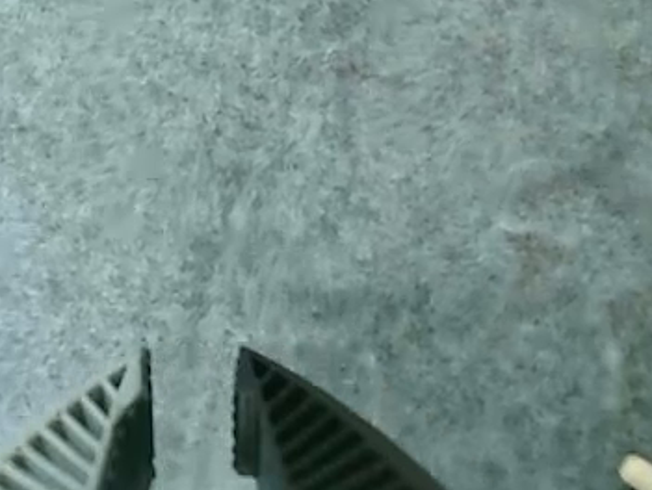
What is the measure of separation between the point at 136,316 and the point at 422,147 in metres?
0.07

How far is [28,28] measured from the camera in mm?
195

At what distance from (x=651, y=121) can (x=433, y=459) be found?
0.09 m

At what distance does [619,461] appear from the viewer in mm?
173

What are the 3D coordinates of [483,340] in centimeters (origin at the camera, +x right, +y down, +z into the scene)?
(3.2, 2.0, 17.8)

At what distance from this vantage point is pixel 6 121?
0.623 feet

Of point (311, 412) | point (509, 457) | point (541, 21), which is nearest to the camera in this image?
point (311, 412)

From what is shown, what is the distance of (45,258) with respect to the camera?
183 mm

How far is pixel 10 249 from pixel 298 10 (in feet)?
0.28

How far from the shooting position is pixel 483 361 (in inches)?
6.96

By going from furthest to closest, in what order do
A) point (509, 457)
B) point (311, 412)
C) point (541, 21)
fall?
1. point (541, 21)
2. point (509, 457)
3. point (311, 412)

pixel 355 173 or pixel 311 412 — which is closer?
pixel 311 412

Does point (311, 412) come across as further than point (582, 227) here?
No

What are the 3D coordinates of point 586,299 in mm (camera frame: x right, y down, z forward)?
(52, 11, 180)

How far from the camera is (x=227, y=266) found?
182 millimetres

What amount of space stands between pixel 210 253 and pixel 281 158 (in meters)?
0.03

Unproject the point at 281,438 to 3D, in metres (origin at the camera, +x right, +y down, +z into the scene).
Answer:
(-0.006, 0.026, 0.113)

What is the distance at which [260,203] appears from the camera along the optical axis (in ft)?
0.61

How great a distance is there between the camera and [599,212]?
7.22 inches

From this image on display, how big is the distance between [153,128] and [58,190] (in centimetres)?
2.6

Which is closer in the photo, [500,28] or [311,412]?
[311,412]

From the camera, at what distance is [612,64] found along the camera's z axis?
0.19m

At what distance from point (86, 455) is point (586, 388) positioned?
10.9 centimetres
